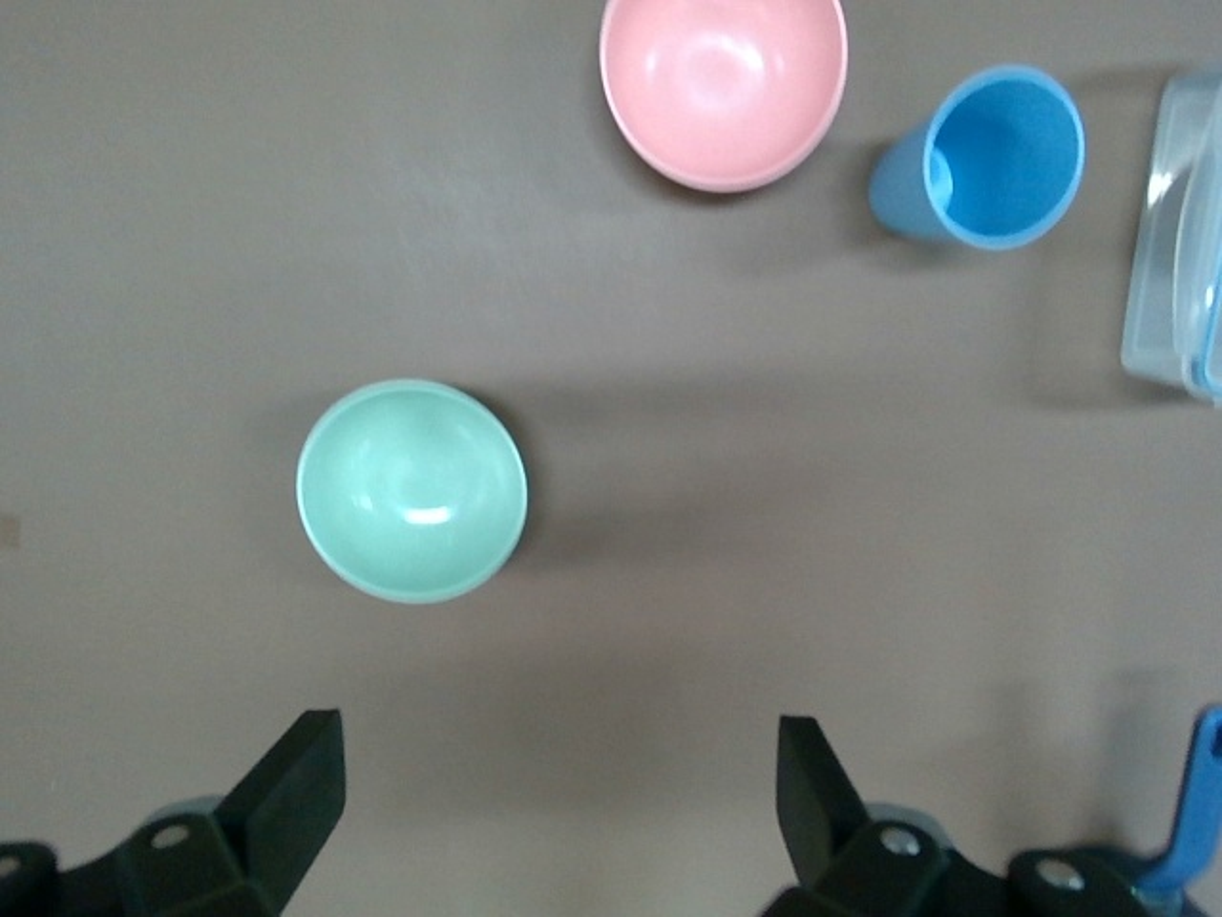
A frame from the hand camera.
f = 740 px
In reality, the green bowl at pixel (x=409, y=469) is 14 centimeters wide.
Seen from the camera, the pink bowl at pixel (x=722, y=86) lies at a depth of 44 centimeters.
The vector from the green bowl at pixel (x=409, y=469) to the blue cup at pixel (x=986, y=176) has a length of 40 centimeters.
